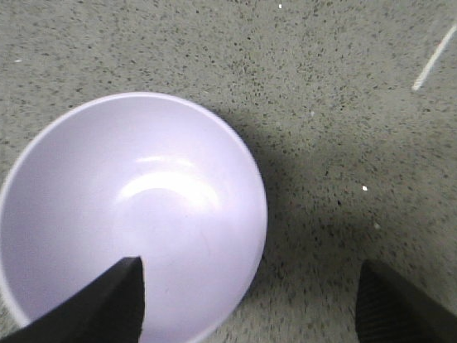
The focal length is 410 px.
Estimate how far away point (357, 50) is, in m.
0.29
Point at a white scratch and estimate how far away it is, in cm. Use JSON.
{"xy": [419, 80], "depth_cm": 28.8}
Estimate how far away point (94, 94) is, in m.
0.28
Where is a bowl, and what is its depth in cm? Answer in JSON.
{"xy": [141, 174], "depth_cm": 25.6}
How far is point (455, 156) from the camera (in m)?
0.27
